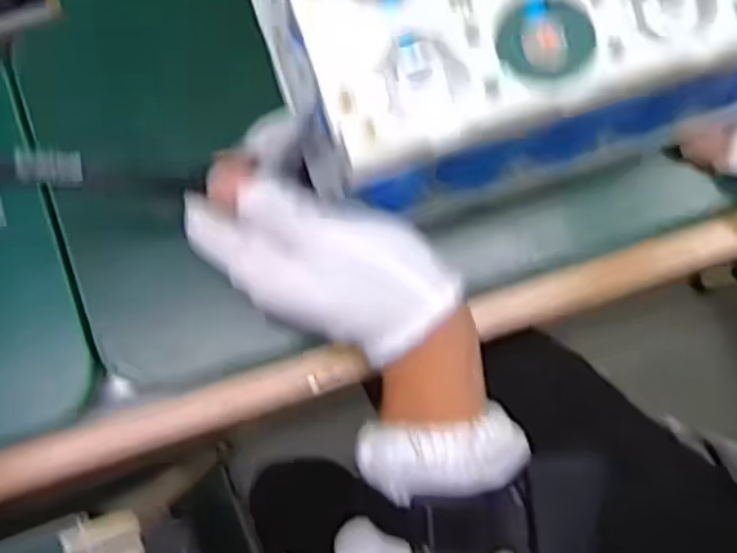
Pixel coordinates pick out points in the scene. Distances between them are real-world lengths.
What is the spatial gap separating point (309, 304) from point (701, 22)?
17.4 cm

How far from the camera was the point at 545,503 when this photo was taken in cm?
34.3

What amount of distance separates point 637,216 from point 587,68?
0.176 m

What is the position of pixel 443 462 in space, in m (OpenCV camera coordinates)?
(0.030, 0.078, 0.329)

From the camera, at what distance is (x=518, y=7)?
265 millimetres

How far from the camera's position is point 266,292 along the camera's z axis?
0.330 m

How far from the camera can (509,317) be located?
1.383 feet

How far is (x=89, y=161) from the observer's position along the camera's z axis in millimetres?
412

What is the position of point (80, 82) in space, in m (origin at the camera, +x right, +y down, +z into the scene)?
(-0.157, -0.105, 0.414)

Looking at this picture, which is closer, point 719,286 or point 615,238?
point 615,238

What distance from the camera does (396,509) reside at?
1.115 feet

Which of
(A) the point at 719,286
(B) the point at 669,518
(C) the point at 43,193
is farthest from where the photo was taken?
(A) the point at 719,286

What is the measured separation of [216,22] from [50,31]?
93 millimetres

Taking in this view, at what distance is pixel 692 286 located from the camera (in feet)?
4.189

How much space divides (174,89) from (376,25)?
8.29 inches

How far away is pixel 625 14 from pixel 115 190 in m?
0.270

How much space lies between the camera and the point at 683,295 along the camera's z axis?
1276mm

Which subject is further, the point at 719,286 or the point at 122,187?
the point at 719,286

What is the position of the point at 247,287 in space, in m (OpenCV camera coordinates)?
(-0.053, 0.005, 0.331)

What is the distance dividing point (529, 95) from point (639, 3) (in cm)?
4.8

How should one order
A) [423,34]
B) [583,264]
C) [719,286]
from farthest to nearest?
[719,286], [583,264], [423,34]

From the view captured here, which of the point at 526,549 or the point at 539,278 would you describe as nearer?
the point at 526,549

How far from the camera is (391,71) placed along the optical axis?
0.259 m
